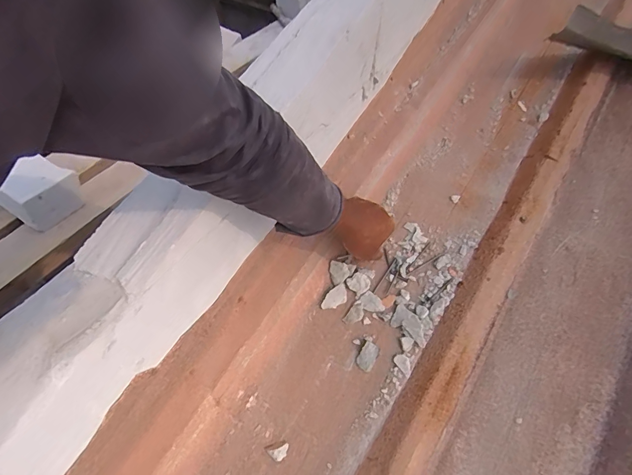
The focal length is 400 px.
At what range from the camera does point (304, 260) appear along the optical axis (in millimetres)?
674

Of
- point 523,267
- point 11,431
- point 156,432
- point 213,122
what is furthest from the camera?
point 523,267

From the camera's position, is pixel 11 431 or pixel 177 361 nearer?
pixel 11 431

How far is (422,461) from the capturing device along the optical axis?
53.5 centimetres

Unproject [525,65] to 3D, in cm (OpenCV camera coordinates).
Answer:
(45.2, -37.0, 85.8)

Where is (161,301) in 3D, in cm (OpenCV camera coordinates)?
(-17.6, 7.2, 45.3)

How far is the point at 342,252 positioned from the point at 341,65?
0.301 m

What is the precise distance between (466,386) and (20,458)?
53.5 centimetres

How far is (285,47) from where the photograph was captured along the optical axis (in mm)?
576

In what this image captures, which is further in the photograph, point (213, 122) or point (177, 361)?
point (177, 361)

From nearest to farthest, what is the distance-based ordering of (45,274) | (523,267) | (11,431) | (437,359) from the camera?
(11,431) < (437,359) < (523,267) < (45,274)

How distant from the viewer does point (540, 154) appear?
0.761 metres

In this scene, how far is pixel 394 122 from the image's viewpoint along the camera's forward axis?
2.691 ft

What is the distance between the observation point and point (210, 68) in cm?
28.6

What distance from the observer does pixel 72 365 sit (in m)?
0.376

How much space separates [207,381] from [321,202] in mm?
318

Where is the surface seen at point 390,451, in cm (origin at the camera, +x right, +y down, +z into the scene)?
(10.1, 29.1, 54.1)

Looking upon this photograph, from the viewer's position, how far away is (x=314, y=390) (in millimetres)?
609

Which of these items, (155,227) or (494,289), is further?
(494,289)

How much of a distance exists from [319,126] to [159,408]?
474 millimetres

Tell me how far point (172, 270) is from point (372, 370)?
341 millimetres

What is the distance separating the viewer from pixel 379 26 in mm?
651

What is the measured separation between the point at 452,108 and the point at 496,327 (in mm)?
477
